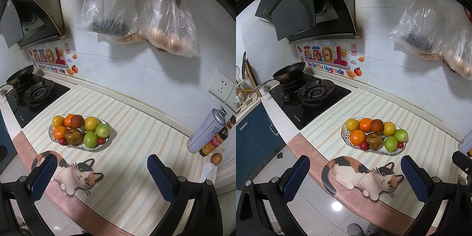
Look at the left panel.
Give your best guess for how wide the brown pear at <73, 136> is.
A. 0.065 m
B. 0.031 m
A
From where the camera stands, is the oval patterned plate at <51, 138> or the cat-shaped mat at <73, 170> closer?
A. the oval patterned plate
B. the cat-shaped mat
B
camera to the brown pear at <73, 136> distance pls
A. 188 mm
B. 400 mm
B
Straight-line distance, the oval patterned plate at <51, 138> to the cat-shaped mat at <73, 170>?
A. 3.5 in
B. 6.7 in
B
